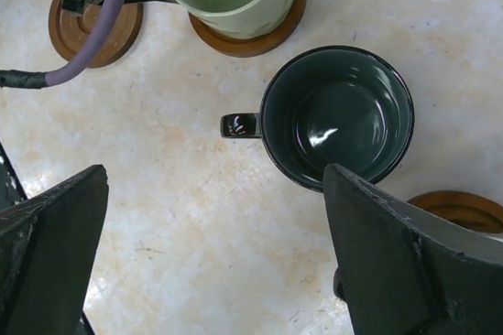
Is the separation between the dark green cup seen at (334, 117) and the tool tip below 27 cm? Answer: yes
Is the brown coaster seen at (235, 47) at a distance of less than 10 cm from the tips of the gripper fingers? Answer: no
